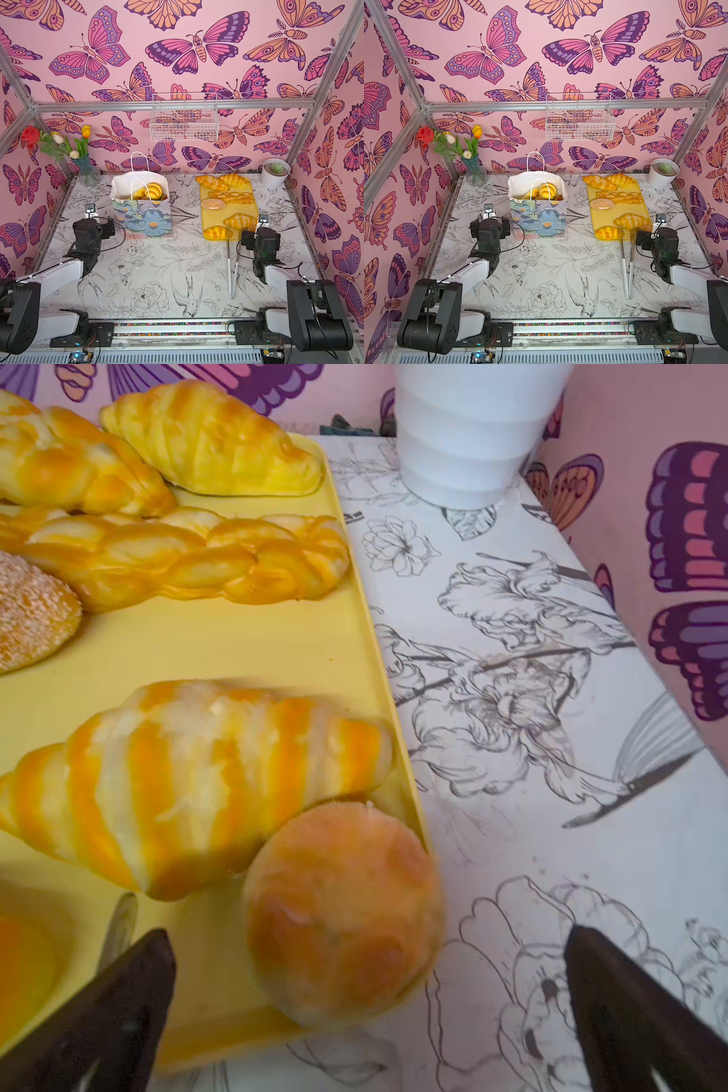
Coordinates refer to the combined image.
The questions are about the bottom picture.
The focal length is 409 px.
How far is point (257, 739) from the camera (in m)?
0.151
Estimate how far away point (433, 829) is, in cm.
18.6
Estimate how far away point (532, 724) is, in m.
0.223
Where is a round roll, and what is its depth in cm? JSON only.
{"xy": [344, 913], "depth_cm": 12.6}
